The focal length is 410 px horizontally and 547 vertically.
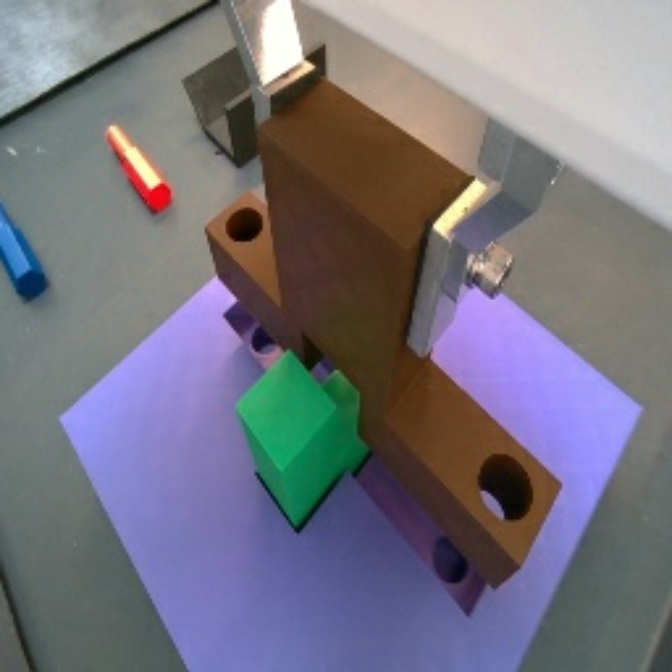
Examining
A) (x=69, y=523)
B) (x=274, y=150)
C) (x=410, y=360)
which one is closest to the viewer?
(x=274, y=150)

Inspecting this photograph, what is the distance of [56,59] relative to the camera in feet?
1.52

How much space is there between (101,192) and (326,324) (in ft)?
1.08

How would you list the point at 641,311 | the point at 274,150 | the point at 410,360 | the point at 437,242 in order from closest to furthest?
1. the point at 437,242
2. the point at 274,150
3. the point at 410,360
4. the point at 641,311

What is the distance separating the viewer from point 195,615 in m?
0.19

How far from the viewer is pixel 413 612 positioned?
0.18m

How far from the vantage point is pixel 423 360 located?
0.594ft

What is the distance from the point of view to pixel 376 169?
0.419 ft

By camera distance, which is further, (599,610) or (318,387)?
(599,610)

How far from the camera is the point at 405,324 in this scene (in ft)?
0.45

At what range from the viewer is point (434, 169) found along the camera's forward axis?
12.7 centimetres

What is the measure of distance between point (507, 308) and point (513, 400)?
0.05 metres

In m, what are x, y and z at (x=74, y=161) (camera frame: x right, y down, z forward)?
(-0.259, -0.137, 0.417)

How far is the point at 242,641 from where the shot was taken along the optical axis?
181mm

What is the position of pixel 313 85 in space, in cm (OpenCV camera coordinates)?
(-0.5, -6.9, 14.9)

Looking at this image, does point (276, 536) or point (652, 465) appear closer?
point (276, 536)

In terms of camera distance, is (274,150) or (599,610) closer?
(274,150)

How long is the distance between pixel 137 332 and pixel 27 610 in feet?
0.50

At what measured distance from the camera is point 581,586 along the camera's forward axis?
23.4cm

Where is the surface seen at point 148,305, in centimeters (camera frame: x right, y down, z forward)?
(-14.6, -2.0, 33.3)

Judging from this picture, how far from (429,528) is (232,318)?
15.3 cm

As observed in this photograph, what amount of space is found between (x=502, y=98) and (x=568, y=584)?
0.797 feet

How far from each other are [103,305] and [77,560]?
0.15 metres
